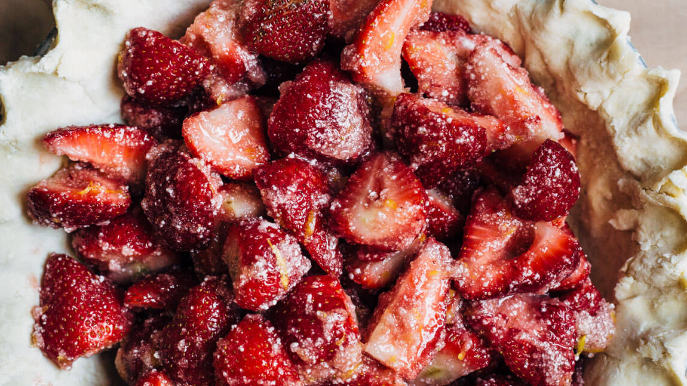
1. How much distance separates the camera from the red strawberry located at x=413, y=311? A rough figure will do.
26 centimeters
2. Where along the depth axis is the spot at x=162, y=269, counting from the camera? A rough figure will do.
29 centimeters
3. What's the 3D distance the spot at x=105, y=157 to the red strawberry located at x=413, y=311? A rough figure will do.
11 centimeters
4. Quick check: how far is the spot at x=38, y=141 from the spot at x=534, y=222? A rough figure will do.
17 centimeters
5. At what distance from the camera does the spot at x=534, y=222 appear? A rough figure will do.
27 centimeters
